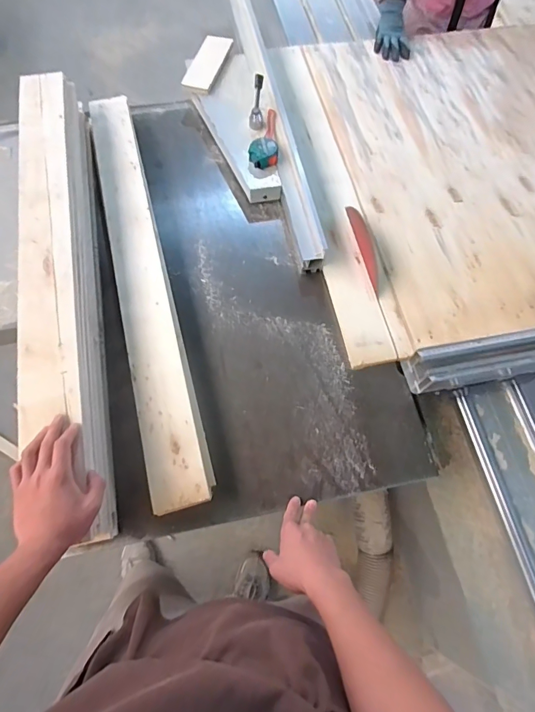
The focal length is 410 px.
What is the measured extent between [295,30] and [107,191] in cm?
74.2

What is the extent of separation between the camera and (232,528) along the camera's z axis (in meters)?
1.28

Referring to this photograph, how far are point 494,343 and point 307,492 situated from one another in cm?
44.0

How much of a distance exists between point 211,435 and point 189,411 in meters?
0.07

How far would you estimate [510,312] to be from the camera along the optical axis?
84.0 centimetres

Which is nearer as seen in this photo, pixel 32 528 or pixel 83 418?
pixel 32 528

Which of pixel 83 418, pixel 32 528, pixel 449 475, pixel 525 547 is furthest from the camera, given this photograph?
pixel 449 475

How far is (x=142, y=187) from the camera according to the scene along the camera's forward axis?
838 millimetres

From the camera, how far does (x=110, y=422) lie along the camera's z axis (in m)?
0.71

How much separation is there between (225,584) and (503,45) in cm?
170.1

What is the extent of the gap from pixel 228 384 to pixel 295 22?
1043mm

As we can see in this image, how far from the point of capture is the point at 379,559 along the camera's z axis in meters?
1.12

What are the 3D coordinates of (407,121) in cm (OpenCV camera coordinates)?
(34.4, -57.8, 101.0)

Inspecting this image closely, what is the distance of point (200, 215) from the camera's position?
89.4 centimetres

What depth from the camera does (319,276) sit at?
2.823ft

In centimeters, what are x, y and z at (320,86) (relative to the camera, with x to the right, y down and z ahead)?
(13.2, -67.2, 102.3)

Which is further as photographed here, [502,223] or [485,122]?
[485,122]

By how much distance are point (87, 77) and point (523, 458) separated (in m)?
2.01

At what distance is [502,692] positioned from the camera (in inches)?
28.73

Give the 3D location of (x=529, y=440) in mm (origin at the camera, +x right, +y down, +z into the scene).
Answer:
(539, 174, 846)

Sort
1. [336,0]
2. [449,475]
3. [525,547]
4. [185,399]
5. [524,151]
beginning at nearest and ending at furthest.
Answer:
1. [185,399]
2. [525,547]
3. [449,475]
4. [524,151]
5. [336,0]

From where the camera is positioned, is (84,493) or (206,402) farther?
(206,402)

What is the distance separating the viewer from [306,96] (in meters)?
1.02
